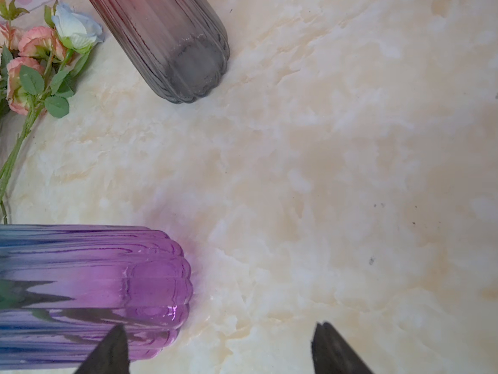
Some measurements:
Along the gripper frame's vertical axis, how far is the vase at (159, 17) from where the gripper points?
Shift 8.9 cm up.
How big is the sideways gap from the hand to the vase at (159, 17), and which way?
Roughly 4.7 cm left for the vase at (159, 17).
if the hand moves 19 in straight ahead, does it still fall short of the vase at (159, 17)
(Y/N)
N
